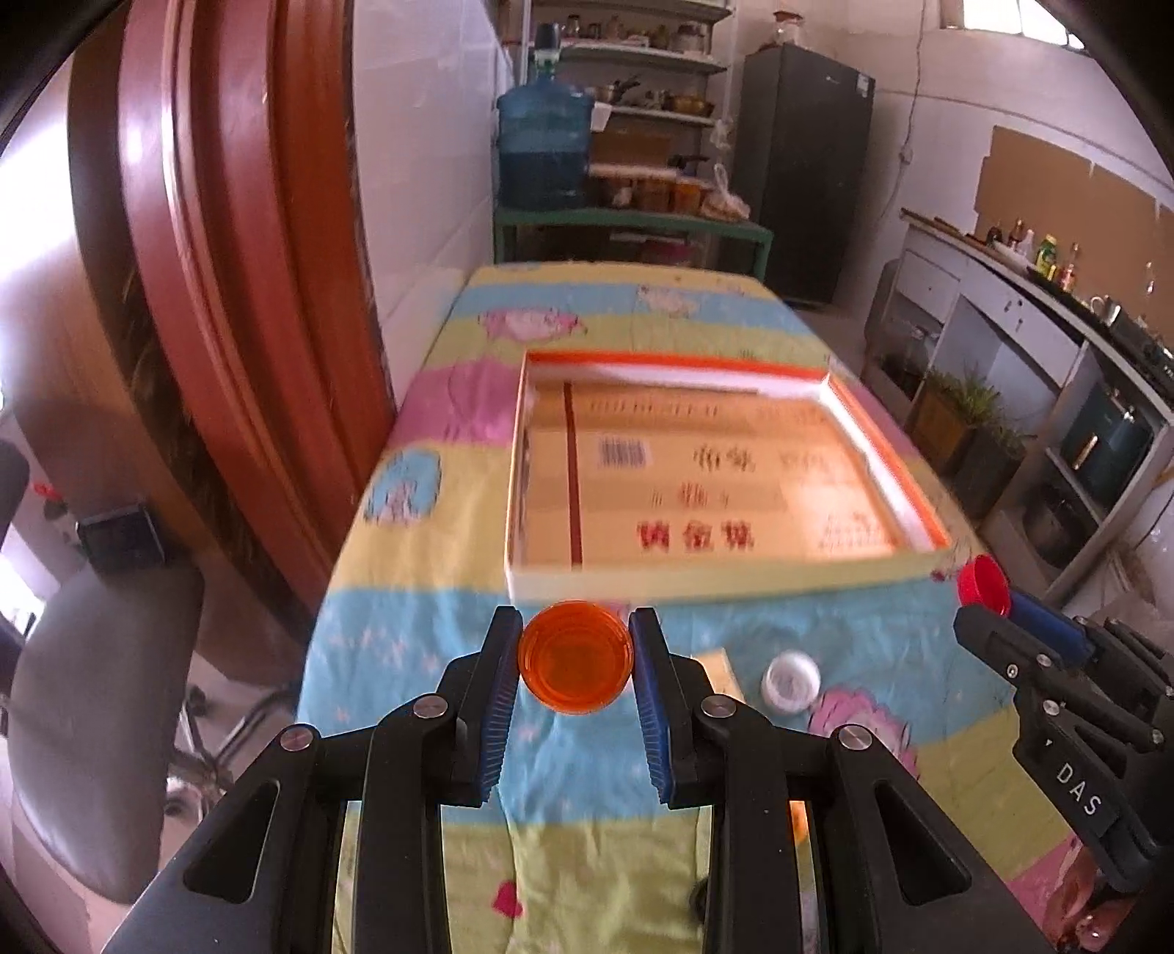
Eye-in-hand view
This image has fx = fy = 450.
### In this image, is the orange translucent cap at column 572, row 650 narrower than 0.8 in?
No

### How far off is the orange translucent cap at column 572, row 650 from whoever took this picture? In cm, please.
11.9 cm

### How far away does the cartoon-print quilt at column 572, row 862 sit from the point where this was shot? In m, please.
0.149 m

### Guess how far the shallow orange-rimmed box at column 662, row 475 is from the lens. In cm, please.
30.7 cm

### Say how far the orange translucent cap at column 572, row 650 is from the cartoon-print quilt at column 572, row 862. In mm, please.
117 mm

